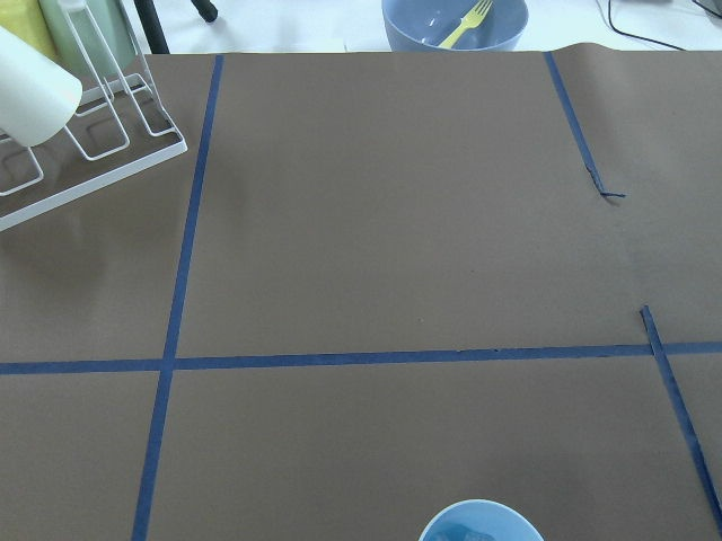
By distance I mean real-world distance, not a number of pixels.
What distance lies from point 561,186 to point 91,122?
49.6 cm

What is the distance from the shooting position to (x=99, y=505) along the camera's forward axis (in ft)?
1.19

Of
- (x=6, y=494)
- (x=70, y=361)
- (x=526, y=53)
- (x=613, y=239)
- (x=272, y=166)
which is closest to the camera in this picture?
(x=6, y=494)

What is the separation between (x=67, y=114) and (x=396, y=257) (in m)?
0.30

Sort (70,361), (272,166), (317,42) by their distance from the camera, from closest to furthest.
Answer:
(70,361)
(272,166)
(317,42)

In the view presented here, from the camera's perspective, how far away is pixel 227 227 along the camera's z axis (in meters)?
0.49

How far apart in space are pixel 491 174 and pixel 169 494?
16.00 inches

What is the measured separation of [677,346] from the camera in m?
0.44

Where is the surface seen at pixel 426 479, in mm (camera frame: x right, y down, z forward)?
(47, 148, 377)

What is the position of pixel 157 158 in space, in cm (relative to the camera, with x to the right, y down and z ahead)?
(-20.6, -11.6, 53.0)

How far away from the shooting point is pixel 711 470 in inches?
15.09

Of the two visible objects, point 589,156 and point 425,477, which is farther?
point 589,156

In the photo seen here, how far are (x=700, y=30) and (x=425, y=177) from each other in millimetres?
648

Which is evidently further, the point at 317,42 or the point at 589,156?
the point at 317,42

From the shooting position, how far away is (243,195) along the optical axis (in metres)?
0.51

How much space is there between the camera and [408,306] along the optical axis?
0.45 m

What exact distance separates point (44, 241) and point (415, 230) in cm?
34.2

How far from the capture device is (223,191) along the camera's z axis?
0.52 metres

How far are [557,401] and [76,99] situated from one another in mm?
464

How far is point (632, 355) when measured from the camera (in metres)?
0.43

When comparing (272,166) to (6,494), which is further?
(272,166)

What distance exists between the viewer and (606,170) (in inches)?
21.31

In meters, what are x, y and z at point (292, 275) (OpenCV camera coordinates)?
(-0.061, 0.002, 0.466)
